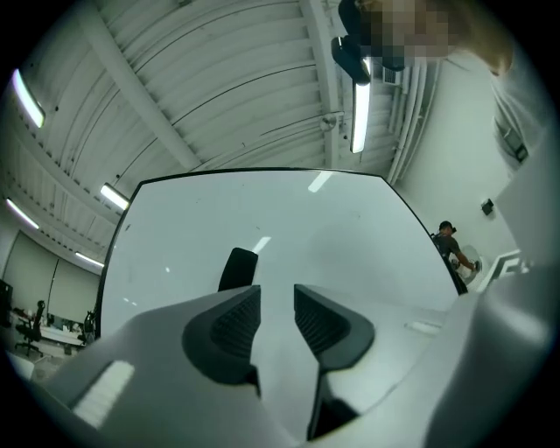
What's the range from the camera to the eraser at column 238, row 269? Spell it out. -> Twenty-two centimetres
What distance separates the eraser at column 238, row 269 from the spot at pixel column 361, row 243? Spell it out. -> Thirty-one centimetres
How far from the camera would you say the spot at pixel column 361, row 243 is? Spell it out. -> Thirty-two centimetres
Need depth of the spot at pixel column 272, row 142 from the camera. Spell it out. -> One hundred twenty-six centimetres
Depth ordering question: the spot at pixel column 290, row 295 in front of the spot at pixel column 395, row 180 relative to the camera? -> Yes
